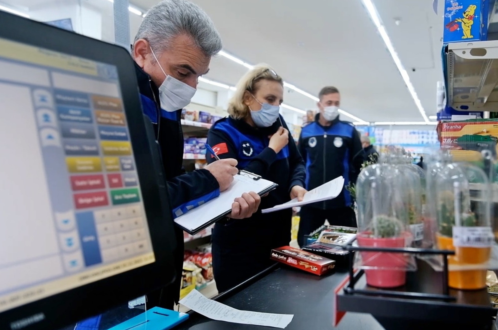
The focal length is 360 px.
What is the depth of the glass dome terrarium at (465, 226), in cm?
49.1
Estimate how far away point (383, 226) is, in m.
0.52
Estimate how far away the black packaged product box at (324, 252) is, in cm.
118.8
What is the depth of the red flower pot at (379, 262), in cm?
48.6
